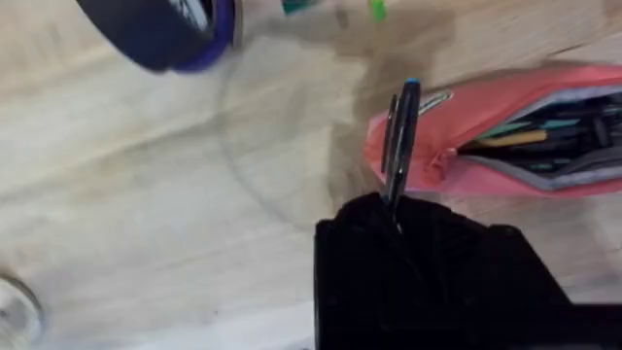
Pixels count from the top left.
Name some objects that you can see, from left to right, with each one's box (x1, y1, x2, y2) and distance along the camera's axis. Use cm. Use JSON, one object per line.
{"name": "dark blue round container", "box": [78, 0, 236, 72], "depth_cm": 24.0}
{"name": "pink pencil case", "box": [364, 65, 622, 197], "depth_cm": 29.7}
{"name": "yellow pencil", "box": [473, 130, 547, 147], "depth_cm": 31.6}

